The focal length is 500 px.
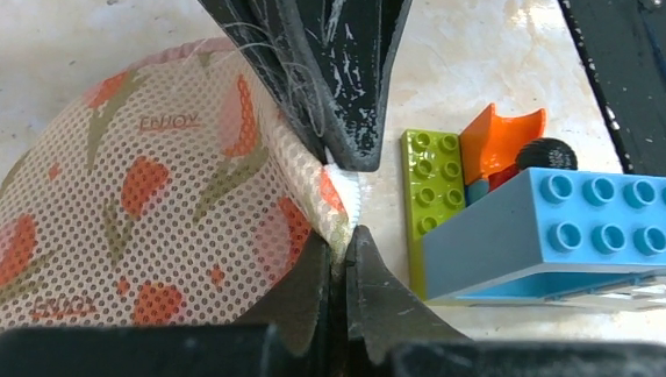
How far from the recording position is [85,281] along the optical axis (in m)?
0.170

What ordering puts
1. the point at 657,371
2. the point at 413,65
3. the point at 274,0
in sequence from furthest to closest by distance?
the point at 413,65, the point at 274,0, the point at 657,371

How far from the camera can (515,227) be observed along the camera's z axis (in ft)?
0.553

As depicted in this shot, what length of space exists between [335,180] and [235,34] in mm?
44

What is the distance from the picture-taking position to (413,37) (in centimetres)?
31.9

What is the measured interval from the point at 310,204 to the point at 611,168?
266 mm

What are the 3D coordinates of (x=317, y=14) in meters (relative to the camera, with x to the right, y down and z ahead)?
(-0.003, -0.040, 0.114)

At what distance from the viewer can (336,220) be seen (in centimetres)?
12.7

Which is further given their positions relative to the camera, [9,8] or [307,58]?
[9,8]

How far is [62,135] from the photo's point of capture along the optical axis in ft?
0.631

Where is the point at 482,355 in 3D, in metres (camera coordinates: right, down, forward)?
(0.010, 0.011, 0.033)

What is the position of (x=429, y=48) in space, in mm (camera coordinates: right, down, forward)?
(62, -90, 320)

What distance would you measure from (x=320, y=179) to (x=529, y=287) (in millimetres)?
157

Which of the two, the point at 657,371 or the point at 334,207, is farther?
the point at 334,207

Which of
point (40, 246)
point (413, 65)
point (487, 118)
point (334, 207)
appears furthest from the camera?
point (413, 65)

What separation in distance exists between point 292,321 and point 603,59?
1.155ft

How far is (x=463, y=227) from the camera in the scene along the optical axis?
208 mm

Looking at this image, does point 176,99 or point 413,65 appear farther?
point 413,65

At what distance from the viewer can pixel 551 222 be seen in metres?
0.157

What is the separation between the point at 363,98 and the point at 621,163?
0.269 m

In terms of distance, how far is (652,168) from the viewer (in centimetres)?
32.4

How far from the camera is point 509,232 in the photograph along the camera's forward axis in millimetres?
172

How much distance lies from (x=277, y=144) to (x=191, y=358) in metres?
0.108
